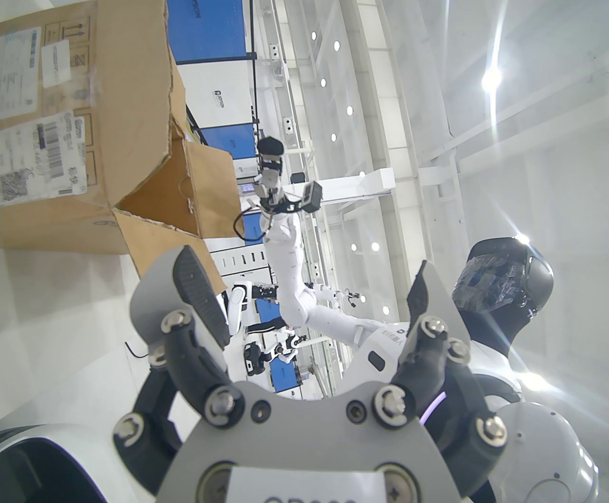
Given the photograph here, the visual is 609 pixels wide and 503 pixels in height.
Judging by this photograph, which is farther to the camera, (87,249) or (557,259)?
(557,259)

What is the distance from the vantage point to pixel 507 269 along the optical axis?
479 mm

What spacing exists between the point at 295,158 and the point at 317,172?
749 mm

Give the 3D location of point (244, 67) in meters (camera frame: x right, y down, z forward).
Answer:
(-0.809, -2.214, 2.634)

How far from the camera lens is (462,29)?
324.4 centimetres

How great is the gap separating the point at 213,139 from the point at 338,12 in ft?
14.04

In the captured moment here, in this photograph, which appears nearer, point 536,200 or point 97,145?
point 97,145

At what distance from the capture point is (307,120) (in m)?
6.39

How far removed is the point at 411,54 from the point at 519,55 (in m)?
2.32

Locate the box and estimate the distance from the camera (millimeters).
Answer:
(118, 118), 182 millimeters

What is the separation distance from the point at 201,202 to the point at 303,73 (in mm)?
7406

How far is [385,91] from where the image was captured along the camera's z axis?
15.625ft

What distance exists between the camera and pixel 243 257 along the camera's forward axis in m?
3.36

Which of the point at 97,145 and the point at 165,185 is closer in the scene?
the point at 97,145

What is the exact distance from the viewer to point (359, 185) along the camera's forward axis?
5.64 meters

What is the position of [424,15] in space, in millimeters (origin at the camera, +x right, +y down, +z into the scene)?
(2060, -4332, 3794)

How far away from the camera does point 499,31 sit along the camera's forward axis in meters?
2.74

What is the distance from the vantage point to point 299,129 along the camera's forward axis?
6408 millimetres
